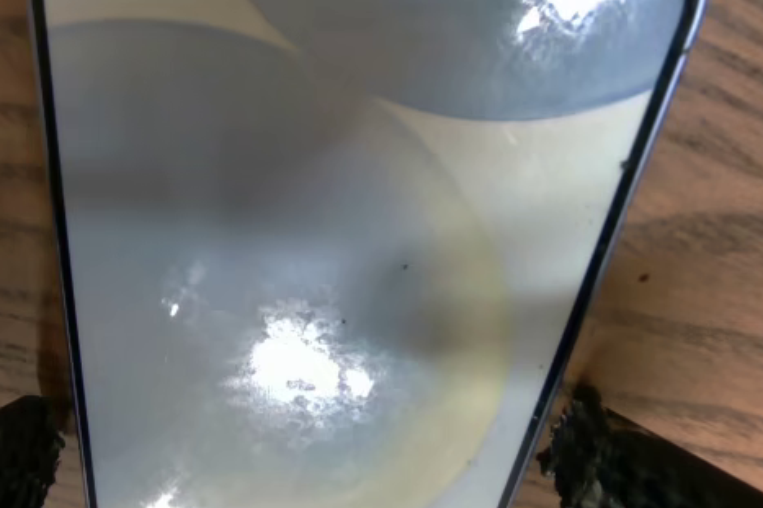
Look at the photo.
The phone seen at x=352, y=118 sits 5.7 cm from the gripper's fingertips.
